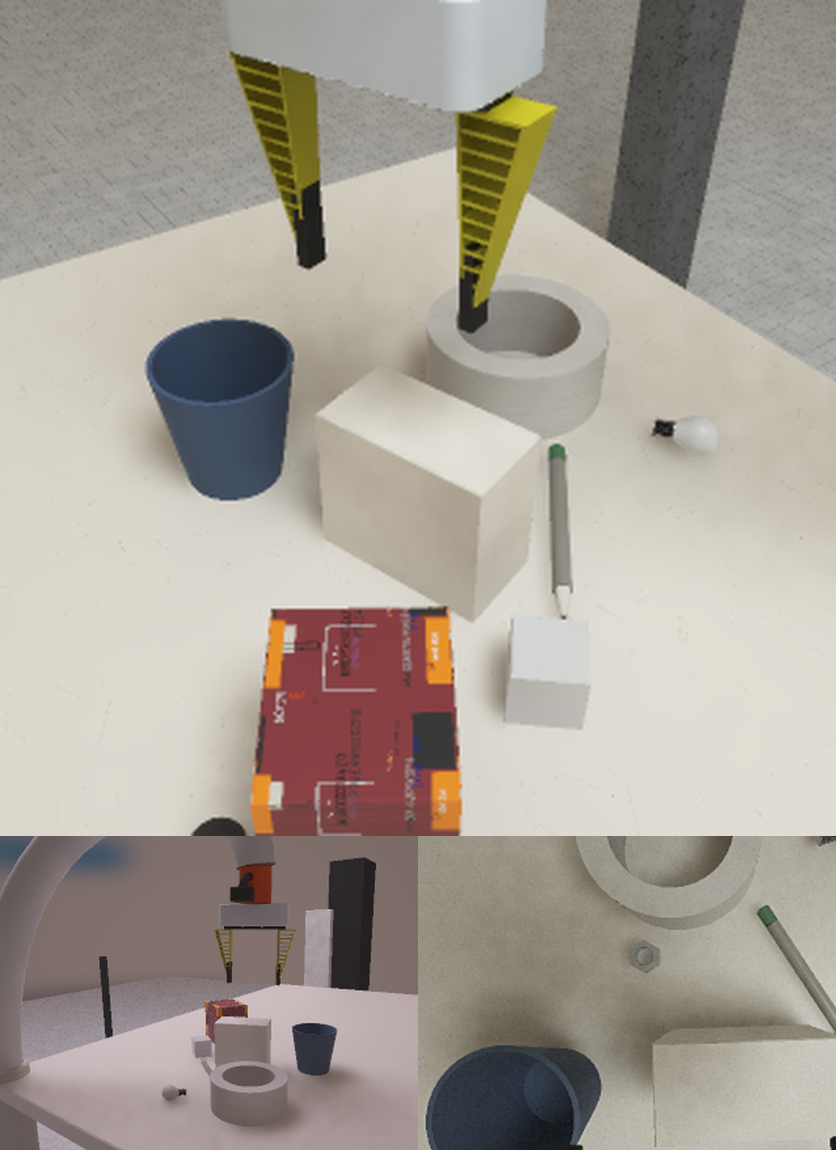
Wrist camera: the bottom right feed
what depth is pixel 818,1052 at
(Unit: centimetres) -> 19.1 cm
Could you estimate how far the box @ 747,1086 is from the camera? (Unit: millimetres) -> 199 mm
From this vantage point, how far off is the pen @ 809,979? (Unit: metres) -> 0.264 m
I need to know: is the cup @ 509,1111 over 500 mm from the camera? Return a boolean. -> False
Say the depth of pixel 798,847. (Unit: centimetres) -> 27.5 cm
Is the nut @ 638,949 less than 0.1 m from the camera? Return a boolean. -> False
